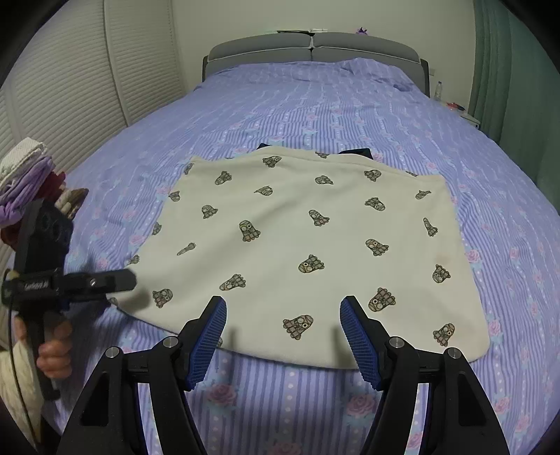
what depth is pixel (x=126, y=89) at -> About 41.1 in
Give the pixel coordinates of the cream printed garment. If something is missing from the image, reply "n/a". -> (x=307, y=245)
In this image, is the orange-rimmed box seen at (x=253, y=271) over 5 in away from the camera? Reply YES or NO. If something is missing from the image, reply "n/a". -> n/a
